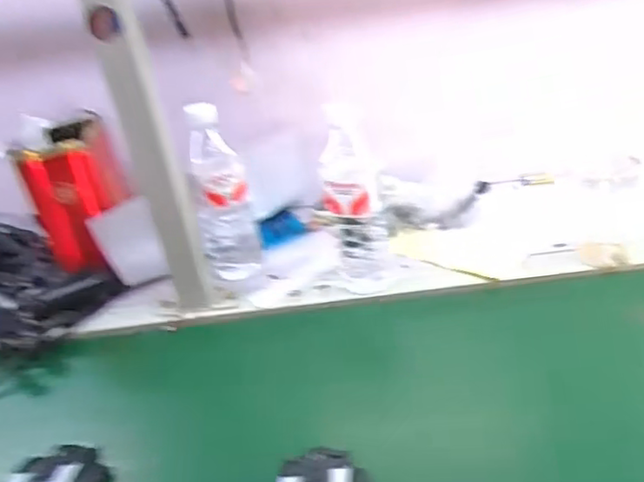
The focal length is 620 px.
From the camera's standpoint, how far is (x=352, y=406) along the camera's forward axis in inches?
33.87

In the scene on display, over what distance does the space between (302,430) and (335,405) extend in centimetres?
5.5

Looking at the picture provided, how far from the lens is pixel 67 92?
111.5 cm

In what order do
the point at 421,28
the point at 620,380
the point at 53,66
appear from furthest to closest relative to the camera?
the point at 53,66, the point at 421,28, the point at 620,380

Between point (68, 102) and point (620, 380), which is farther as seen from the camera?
point (68, 102)

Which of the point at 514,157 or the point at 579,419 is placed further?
the point at 514,157

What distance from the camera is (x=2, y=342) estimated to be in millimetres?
766

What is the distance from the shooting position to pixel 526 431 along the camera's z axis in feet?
2.781

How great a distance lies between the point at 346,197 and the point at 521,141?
414mm

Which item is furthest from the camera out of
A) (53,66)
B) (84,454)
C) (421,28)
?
(53,66)

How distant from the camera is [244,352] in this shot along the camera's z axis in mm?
846

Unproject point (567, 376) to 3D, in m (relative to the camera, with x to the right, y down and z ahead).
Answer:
(0.345, 0.191, 0.847)

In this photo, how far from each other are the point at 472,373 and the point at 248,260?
0.353 metres

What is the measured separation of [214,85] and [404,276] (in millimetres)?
346

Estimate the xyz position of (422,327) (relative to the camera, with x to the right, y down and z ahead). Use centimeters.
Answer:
(14.5, 12.4, 88.2)

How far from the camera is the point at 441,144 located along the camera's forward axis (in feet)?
3.193

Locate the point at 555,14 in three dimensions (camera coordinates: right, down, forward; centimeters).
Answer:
(35.8, -34.8, 92.3)

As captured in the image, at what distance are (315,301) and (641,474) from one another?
0.486 meters

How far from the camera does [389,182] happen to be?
0.939 m

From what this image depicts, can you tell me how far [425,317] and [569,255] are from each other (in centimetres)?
24.1

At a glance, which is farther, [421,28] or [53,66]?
[53,66]

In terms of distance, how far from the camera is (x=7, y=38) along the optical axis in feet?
3.416

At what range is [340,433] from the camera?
85.4 cm
